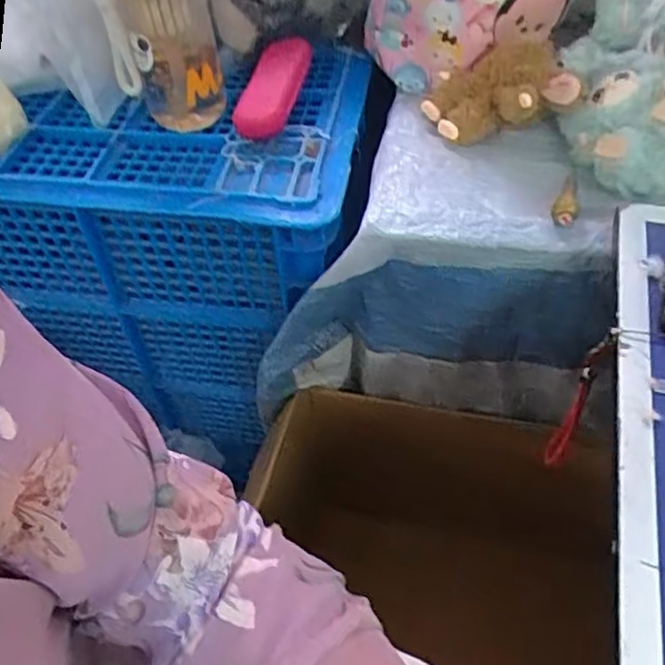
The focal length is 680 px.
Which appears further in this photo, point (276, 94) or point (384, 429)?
point (384, 429)

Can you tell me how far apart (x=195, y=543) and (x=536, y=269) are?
36.8 centimetres

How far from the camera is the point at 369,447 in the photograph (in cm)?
88.7

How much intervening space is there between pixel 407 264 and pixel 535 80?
19.5cm

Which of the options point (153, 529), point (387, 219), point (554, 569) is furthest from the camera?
point (554, 569)

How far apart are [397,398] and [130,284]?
30.5 cm

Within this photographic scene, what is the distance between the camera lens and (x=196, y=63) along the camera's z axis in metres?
0.619

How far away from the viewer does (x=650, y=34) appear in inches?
23.87

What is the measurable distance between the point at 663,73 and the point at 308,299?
35.0cm

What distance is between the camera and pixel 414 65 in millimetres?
644

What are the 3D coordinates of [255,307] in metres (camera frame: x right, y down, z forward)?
(-0.077, -0.025, 0.679)

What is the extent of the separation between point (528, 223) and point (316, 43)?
31.1 centimetres

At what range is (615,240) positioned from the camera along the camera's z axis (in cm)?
53.4

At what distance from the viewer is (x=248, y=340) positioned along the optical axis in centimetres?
72.2

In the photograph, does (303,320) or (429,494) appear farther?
(429,494)

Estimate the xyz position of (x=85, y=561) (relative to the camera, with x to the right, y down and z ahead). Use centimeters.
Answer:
(-9.8, 9.1, 26.9)

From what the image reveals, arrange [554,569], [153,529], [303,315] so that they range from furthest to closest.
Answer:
[554,569] → [303,315] → [153,529]

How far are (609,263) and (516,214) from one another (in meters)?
0.083

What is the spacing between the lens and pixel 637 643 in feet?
1.096

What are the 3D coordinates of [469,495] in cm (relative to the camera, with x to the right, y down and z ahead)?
(17.5, 20.8, 86.7)

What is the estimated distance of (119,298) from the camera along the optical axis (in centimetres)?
69.6

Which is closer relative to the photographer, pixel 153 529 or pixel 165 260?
pixel 153 529

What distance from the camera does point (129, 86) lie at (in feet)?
2.053
